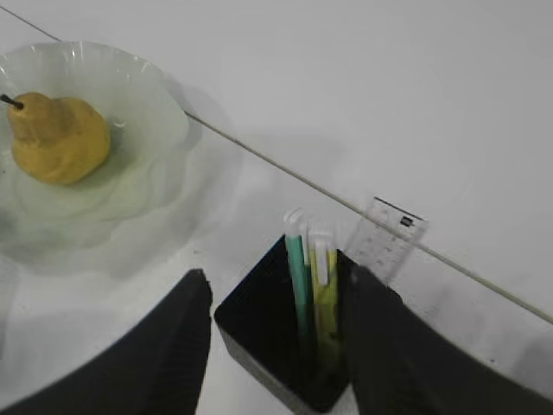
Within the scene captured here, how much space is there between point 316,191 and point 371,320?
0.942 feet

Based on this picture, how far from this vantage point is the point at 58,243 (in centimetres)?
34.7

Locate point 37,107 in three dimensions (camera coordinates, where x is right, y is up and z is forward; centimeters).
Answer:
(-17.4, 6.0, 30.9)

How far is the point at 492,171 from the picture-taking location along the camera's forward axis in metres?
0.388

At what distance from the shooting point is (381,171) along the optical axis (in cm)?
38.8

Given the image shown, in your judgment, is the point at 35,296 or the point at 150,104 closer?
the point at 35,296

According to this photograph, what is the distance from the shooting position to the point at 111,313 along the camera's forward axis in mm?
322

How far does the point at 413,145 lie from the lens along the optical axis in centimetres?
40.3

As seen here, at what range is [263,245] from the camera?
0.350 m

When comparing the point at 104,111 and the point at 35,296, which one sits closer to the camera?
the point at 35,296

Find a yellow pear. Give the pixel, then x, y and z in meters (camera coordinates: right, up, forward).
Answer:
[60,136], at (-0.167, 0.042, 0.327)

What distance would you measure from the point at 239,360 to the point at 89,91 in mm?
280

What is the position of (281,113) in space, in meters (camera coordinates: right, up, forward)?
(0.003, 0.077, 0.422)

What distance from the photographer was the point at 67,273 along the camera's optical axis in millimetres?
337

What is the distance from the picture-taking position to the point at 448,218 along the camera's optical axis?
1.193 feet

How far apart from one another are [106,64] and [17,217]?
0.502 ft

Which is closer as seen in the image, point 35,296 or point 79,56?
point 35,296

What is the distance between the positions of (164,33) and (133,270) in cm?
27.9
